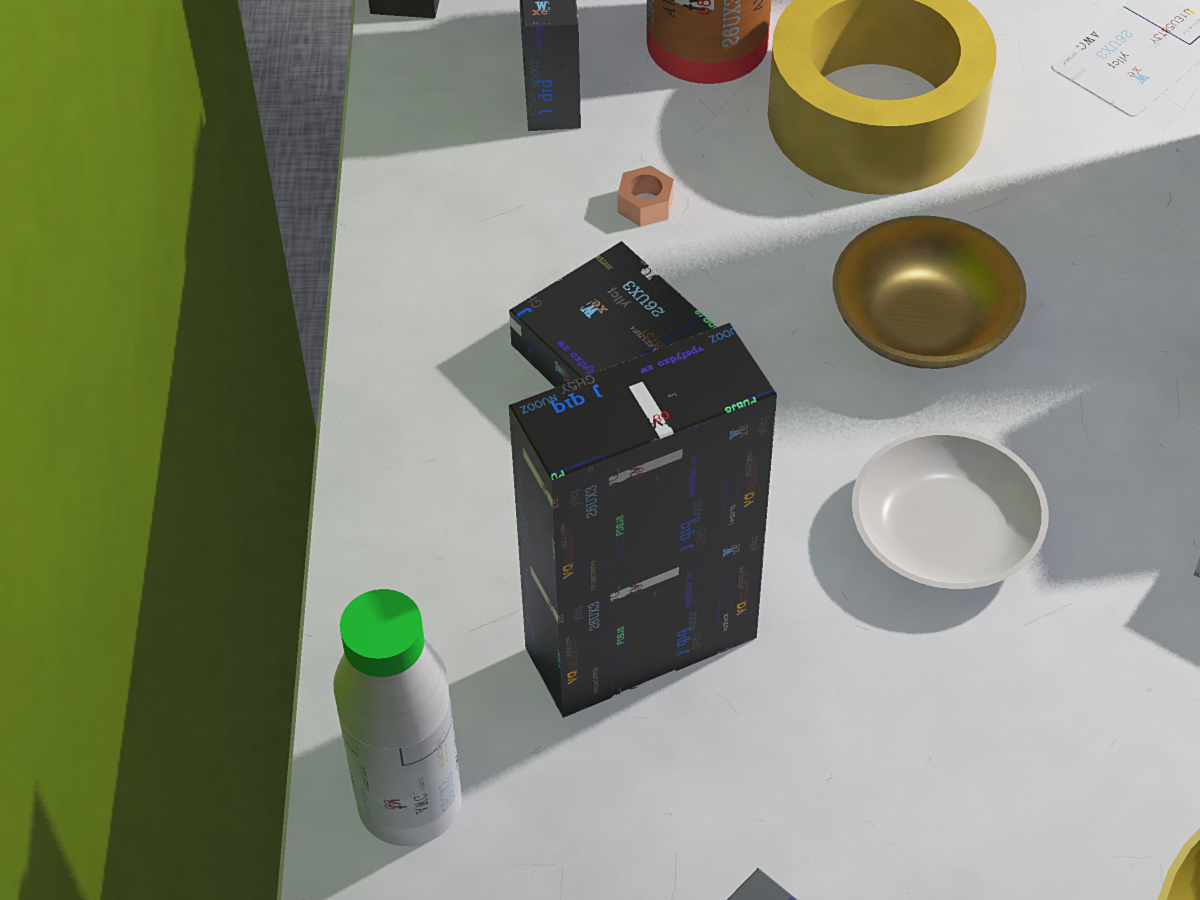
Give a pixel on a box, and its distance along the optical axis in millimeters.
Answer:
(551, 63), 1129 millimeters

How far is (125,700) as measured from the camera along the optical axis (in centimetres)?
103.4

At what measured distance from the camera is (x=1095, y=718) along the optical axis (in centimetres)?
95.6

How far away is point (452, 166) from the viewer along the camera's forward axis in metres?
1.15

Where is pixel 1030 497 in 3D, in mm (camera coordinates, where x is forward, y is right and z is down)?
(1008, 191, 21)

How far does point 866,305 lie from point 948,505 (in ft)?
0.39

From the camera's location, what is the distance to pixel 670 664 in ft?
3.16

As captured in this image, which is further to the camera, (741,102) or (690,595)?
(741,102)

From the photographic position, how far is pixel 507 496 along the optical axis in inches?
40.47

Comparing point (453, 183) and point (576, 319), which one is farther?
point (453, 183)

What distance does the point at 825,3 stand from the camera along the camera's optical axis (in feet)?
3.78

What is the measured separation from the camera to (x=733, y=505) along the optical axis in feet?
2.92

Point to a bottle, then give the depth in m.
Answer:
(396,721), 0.847 m

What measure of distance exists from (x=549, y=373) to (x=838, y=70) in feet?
0.84

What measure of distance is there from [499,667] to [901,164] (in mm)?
336

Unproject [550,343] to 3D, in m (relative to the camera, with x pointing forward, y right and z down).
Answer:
(1.046, -0.023, -0.049)

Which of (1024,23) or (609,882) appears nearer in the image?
(609,882)

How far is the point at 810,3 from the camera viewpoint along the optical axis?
1.15 meters

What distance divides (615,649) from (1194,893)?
24.6cm
